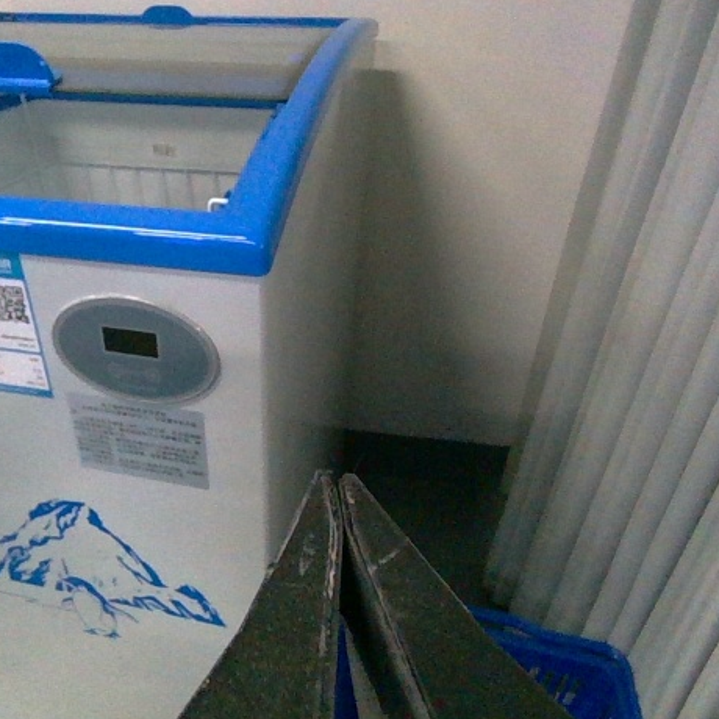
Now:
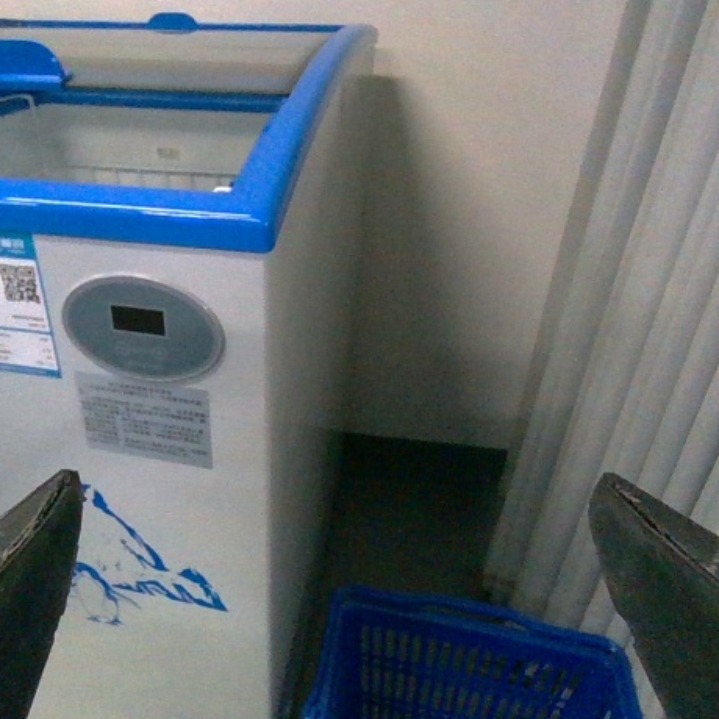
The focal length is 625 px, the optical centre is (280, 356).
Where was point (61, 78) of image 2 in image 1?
[50, 82]
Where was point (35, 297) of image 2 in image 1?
[24, 318]
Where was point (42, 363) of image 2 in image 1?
[33, 383]
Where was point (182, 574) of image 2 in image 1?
[179, 590]
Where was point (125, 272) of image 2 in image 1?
[117, 294]
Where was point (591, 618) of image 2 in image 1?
[593, 624]
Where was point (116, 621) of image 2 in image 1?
[114, 634]
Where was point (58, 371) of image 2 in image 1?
[50, 391]
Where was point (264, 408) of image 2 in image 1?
[262, 430]
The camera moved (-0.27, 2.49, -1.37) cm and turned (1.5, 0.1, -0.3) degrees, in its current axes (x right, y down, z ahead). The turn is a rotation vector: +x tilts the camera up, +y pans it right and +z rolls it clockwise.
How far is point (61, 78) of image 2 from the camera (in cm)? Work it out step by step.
Match in image 1: (50, 82)
Lens distortion: small
Without the rotation = (50, 82) rotated by (-1.5, -0.1, 0.3) degrees = (53, 100)
Disparity in y = 100 - 78 = 22 px
Pixels from centre = 100 - 356 = -256 px
Depth = (focal length * move down - pixels from centre * move ahead) / disparity = (625 * 2.49 - (-256) * (-1.37)) / 22 = (1556.25 - 350.72) / 22 = 1205.53 / 22 = 54.8 cm
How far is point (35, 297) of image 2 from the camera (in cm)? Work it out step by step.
Match in image 1: (24, 318)
Lens distortion: small
Without the rotation = (24, 318) rotated by (-1.5, -0.1, 0.3) degrees = (23, 333)
Disparity in y = 333 - 297 = 36 px
Pixels from centre = 333 - 356 = -23 px
Depth = (focal length * move down - pixels from centre * move ahead) / disparity = (625 * 2.49 - (-23) * (-1.37)) / 36 = (1556.25 - 31.51) / 36 = 1524.74 / 36 = 42.4 cm
